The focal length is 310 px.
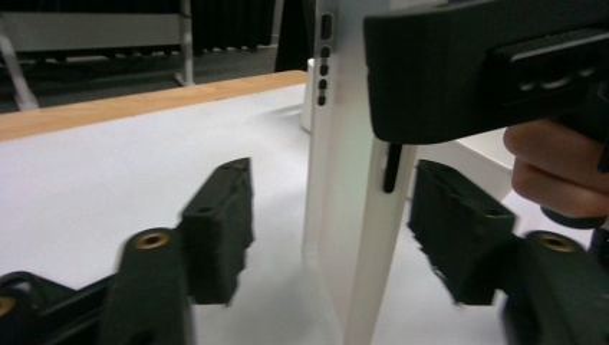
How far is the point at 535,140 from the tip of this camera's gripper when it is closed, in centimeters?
8.6

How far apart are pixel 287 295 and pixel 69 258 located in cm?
16.8

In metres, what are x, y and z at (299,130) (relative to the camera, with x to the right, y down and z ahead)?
(-0.008, -0.062, 0.453)

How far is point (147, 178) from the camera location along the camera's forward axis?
315 millimetres

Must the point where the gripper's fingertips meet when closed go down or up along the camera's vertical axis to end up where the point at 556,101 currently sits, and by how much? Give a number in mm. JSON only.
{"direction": "up", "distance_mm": 21}

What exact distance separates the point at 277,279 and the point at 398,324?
102 mm

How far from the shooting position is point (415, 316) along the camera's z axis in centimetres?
25.2

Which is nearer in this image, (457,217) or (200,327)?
(457,217)

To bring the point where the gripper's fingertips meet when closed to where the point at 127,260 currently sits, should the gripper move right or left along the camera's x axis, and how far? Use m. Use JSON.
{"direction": "left", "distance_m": 0.046}

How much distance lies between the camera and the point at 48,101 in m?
1.50

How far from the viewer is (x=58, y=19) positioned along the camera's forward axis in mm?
1318

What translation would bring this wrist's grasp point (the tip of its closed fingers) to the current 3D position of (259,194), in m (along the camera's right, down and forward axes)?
(-0.057, 0.016, 0.216)

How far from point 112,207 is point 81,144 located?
11.1 cm

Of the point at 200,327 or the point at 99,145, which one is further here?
the point at 99,145

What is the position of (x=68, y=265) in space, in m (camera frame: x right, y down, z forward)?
(-0.175, 0.068, 0.229)

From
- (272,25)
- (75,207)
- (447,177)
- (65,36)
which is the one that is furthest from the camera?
(272,25)

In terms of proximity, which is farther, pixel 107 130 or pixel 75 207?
pixel 107 130

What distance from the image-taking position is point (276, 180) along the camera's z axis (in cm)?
35.3

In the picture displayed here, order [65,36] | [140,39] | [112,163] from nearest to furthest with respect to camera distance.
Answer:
[112,163] < [65,36] < [140,39]

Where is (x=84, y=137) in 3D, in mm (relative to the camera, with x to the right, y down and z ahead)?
(-247, -40, 347)

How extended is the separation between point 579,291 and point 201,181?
0.32 m

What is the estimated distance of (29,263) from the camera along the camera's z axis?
0.736 ft

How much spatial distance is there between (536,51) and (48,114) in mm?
514

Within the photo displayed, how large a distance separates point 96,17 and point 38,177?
4.904 ft

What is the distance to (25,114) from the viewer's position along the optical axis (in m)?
0.39

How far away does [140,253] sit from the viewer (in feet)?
0.21

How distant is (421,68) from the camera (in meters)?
0.05
